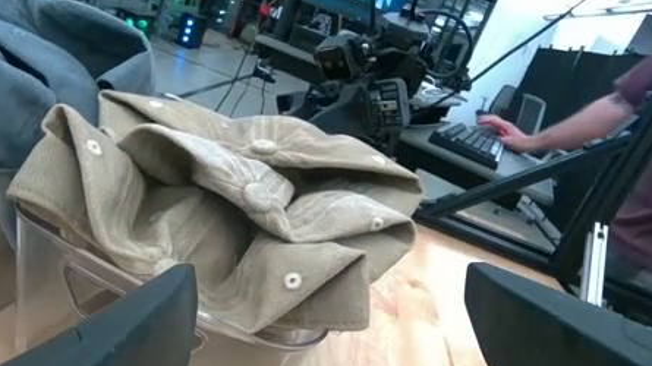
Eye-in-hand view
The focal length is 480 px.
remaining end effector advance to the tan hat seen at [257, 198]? Projected onto the approach axis, the distance from the fingertips to the tan hat comes to 125 millimetres.
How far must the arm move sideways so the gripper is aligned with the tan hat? The arm's lateral step to align the jaws with the tan hat is 23 millimetres to the left.
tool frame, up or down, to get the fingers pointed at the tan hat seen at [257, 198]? To aim directly at the tan hat seen at [257, 198], the end effector must shift, in its own frame, down.
